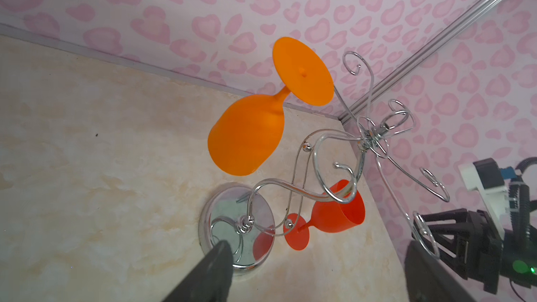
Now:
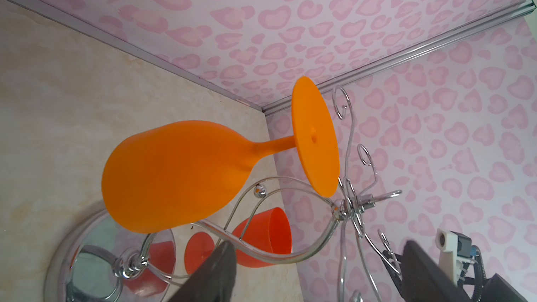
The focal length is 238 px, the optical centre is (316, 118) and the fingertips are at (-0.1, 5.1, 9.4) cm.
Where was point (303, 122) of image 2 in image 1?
[289, 64]
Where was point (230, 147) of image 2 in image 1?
[260, 103]
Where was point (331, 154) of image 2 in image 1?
[324, 85]
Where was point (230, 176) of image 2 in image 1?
[269, 119]
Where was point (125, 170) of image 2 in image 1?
[217, 138]
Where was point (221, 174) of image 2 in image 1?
[263, 119]
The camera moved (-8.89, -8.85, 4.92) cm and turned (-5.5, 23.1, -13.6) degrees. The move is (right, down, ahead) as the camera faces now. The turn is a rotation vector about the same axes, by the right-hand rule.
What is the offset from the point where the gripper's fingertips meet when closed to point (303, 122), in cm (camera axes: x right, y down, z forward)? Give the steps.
Match in image 1: (289, 64)
Lens distortion: small
Corrected for the turn = (289, 64) rotated by (5.5, -23.1, 13.6) degrees = (199, 12)
Parallax in y = 12 - 122 = -110 px
Pixels from centre = 12 - 118 = -106 px
Depth = (focal length · move down - pixels from centre · move ahead) / parallax = (238 · (-8.85) - (-106) · 4.92) / (-110) = (-2106.3 - (-521.52)) / (-110) = -1584.78 / (-110) = 14.4 cm
Right of the camera = (x - centre x) · depth / focal length = (303 - 316) · 14.4 / 238 = -0.8 cm
Down from the camera = (y - centre y) · depth / focal length = (122 - 118) · 14.4 / 238 = 0.2 cm
Offset = (right, down, depth) - fingertips = (-0.8, 0.2, 14.4) - (-0.1, 5.1, 9.4) = (-0.7, -4.9, 5.0) cm
Would the fingertips close on that exact spot? no
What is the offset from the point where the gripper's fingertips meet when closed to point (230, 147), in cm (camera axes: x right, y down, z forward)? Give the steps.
Match in image 1: (260, 103)
Lens distortion: small
Corrected for the turn = (260, 103) rotated by (5.5, -23.1, 13.6) degrees = (150, 45)
Parallax in y = 45 - 147 = -102 px
Pixels from centre = 45 - 118 = -73 px
Depth = (focal length · move down - pixels from centre · move ahead) / parallax = (238 · (-8.85) - (-73) · 4.92) / (-102) = (-2106.3 - (-359.16)) / (-102) = -1747.14 / (-102) = 17.1 cm
Right of the camera = (x - centre x) · depth / focal length = (230 - 316) · 17.1 / 238 = -6.2 cm
Down from the camera = (y - centre y) · depth / focal length = (147 - 118) · 17.1 / 238 = 2.1 cm
Offset = (right, down, depth) - fingertips = (-6.2, 2.1, 17.1) - (-0.1, 5.1, 9.4) = (-6.1, -3.0, 7.7) cm
Would the fingertips close on that exact spot? no
